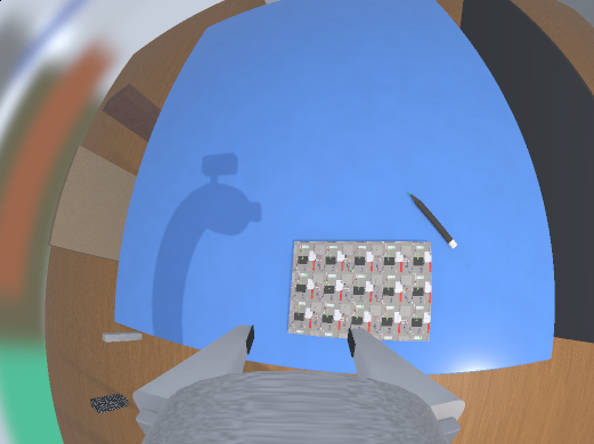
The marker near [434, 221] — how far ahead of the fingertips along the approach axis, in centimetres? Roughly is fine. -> 27 cm.
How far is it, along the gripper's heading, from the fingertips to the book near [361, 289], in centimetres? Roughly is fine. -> 26 cm.
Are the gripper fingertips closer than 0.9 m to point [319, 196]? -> Yes.
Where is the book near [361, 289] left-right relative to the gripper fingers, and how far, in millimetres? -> 97 mm to the right.
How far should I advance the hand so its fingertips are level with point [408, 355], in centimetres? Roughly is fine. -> 20 cm.
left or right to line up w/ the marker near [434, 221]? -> Right.
